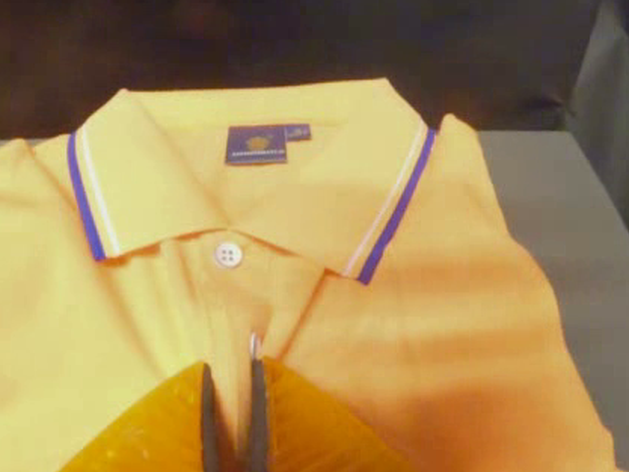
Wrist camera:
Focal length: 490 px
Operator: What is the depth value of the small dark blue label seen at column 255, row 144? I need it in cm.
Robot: 19.0 centimetres
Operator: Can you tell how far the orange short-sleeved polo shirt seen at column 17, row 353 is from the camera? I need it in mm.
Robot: 136 millimetres
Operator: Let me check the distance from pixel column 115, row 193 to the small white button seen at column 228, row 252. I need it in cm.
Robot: 5.2 centimetres
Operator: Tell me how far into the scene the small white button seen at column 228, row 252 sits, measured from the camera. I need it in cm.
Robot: 15.7 centimetres
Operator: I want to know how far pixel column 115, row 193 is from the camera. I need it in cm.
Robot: 16.8 centimetres
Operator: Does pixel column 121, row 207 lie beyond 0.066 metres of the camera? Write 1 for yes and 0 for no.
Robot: 1
